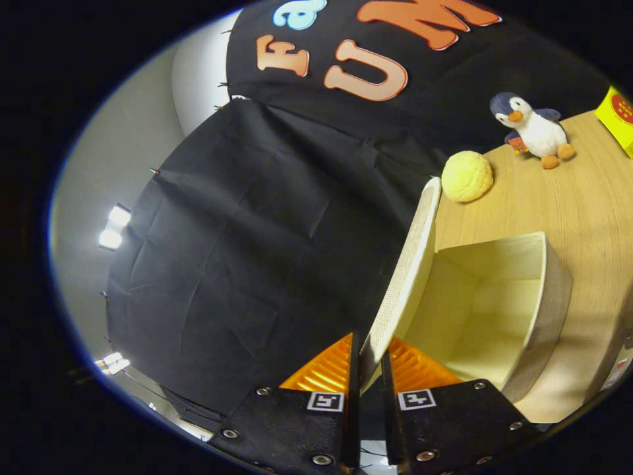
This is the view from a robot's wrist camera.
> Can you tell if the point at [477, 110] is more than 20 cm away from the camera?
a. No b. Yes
b.
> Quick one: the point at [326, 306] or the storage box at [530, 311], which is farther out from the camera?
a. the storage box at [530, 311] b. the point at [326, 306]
b.
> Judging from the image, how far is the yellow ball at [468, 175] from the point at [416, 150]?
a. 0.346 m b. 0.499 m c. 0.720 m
b.
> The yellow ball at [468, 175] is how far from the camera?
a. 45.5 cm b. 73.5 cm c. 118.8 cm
a.
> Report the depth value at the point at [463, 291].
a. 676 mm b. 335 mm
b.
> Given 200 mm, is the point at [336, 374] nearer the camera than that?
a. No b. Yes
b.
